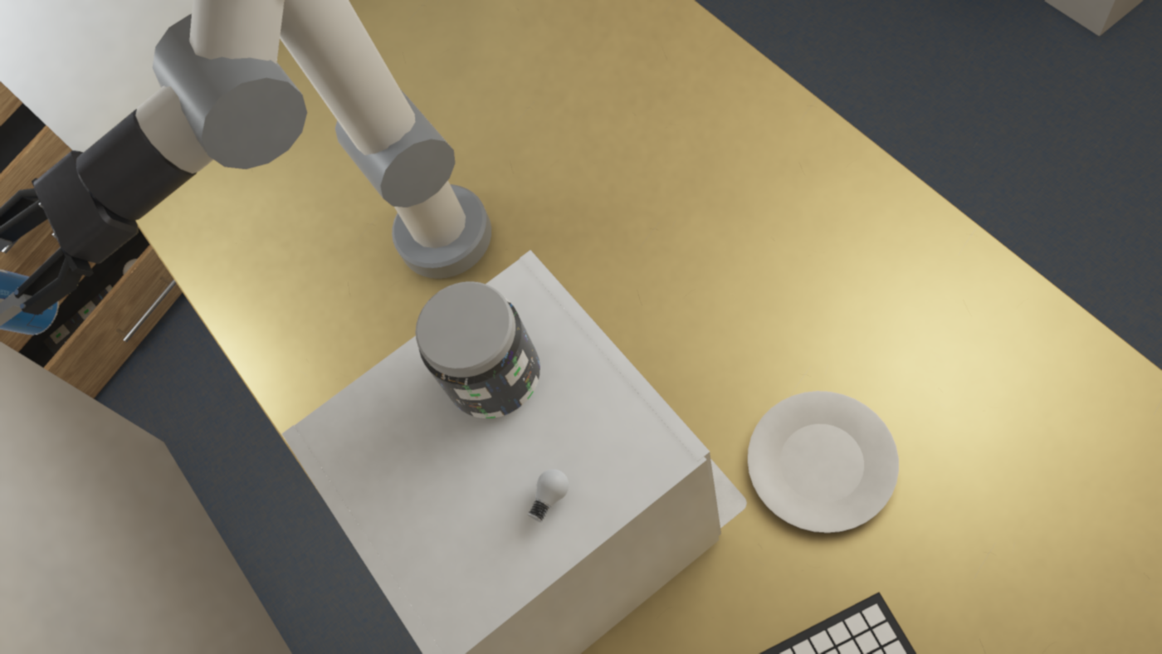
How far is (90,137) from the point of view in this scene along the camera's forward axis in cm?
139.0

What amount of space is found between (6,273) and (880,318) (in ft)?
2.890

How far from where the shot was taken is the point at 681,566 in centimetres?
101.7

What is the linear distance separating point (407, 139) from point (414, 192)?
0.070 m

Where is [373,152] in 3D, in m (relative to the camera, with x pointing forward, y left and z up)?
(1.034, 0.214, 0.180)

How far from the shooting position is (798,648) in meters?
0.967

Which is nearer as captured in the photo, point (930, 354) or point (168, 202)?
point (930, 354)

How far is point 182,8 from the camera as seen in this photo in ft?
4.409

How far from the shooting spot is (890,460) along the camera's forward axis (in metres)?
1.035

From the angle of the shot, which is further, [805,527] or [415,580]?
[805,527]

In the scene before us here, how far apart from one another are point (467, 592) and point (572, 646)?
0.729 feet

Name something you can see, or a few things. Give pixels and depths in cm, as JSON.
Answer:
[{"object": "bulb", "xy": [548, 492], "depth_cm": 78.8}]

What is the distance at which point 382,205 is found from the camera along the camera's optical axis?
4.252ft

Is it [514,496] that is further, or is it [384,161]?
[384,161]

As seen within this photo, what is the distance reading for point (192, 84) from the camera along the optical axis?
0.802 meters

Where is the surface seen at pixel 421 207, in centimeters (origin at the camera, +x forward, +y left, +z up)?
(113.4, 18.1, 13.5)

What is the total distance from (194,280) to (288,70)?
1.120 feet

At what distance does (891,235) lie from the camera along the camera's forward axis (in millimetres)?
1160
